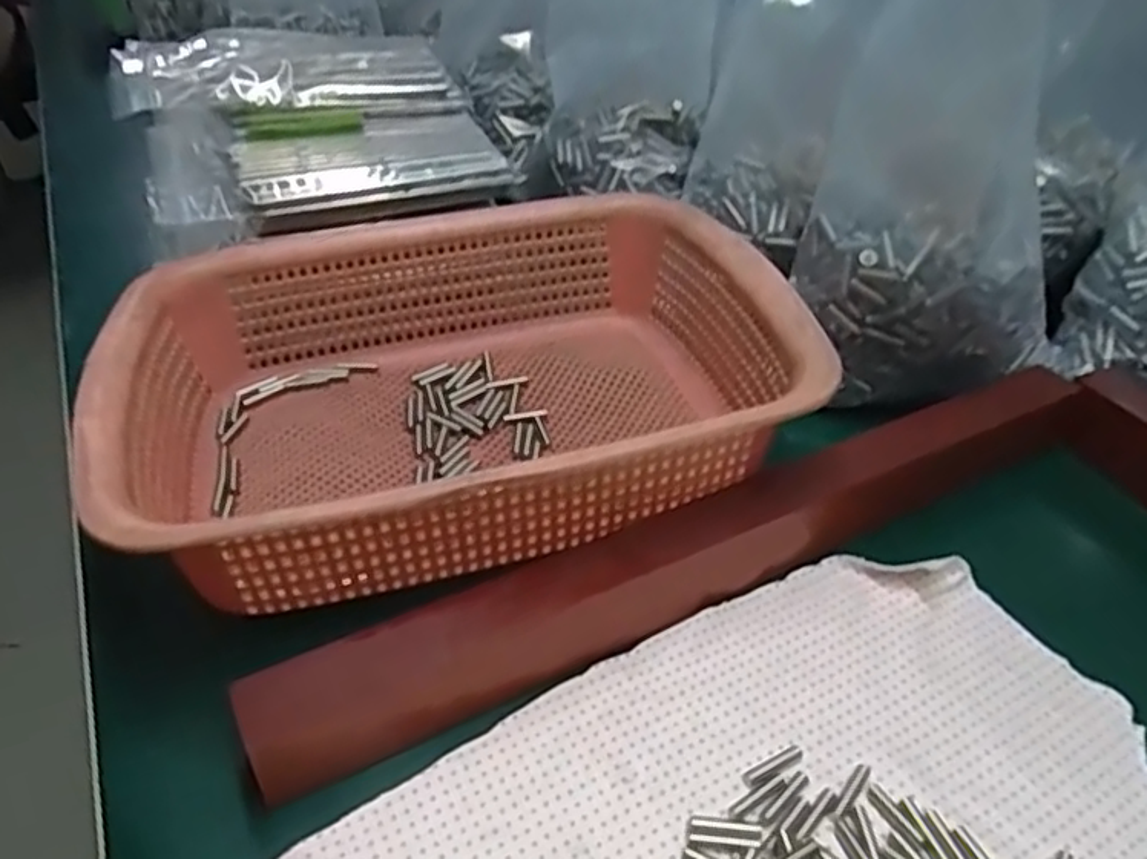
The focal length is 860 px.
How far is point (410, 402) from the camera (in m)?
0.37
